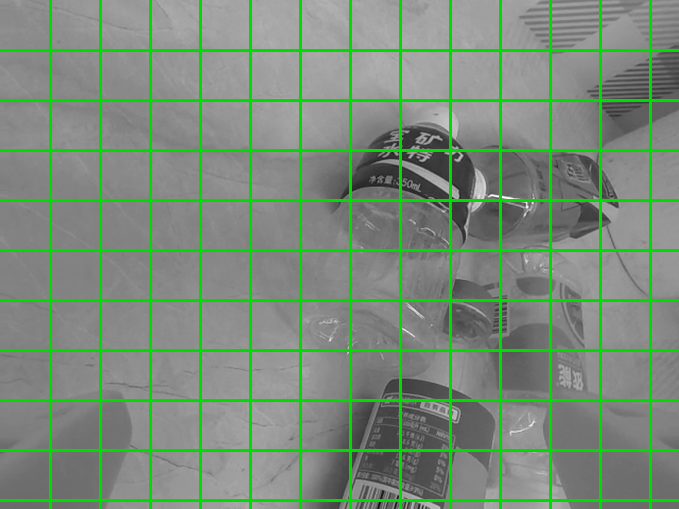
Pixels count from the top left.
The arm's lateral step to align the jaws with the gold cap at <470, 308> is 7.5 cm right.
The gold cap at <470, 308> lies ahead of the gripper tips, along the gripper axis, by 12.5 cm.
